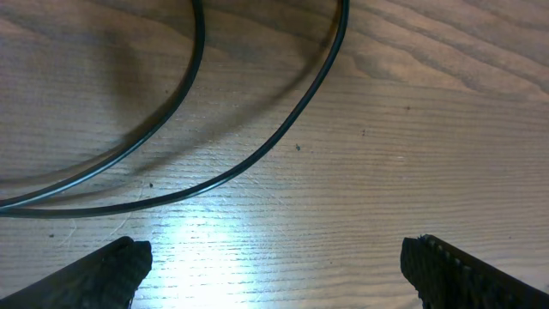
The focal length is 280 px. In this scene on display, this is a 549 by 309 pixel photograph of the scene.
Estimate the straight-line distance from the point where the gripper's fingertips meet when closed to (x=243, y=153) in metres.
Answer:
0.082

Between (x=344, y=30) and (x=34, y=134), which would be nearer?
(x=34, y=134)

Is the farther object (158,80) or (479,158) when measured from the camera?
(479,158)

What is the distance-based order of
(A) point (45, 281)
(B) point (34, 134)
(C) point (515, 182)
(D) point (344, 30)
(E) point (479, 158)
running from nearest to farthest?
(A) point (45, 281)
(B) point (34, 134)
(D) point (344, 30)
(E) point (479, 158)
(C) point (515, 182)

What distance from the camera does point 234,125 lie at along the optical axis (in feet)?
0.530

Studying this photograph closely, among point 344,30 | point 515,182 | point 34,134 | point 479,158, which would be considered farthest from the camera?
point 515,182

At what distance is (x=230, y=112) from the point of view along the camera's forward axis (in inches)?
6.25

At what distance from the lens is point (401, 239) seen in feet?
0.733

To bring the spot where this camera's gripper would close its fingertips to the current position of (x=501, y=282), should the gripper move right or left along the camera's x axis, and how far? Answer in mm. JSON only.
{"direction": "right", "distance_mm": 53}

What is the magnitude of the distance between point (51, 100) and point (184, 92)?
0.061 m

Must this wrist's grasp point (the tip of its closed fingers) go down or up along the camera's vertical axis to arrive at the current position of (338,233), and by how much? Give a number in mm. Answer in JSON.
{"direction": "down", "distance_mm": 23}

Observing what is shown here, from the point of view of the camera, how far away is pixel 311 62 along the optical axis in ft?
0.544

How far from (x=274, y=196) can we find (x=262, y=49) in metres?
0.090

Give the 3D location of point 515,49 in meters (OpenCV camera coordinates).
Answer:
(0.183, -0.081, 0.212)

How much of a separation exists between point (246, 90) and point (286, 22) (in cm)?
4.4

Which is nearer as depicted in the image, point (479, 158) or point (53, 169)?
point (53, 169)

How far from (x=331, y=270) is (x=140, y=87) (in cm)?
17.8

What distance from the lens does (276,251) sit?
0.191 m

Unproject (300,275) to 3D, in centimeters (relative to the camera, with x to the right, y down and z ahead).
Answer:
(1.7, 8.7, 20.2)

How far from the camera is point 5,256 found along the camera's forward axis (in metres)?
0.142

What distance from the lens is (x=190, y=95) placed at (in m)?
0.150

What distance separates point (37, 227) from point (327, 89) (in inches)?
6.97

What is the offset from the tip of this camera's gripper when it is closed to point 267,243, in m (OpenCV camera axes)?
(-0.006, 0.025, 0.092)

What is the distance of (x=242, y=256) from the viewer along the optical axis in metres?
0.184

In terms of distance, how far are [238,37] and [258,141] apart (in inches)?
2.32

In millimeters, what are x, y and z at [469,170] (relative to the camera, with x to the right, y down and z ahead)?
(159, 13, 228)

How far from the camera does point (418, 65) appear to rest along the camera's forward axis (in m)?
0.189
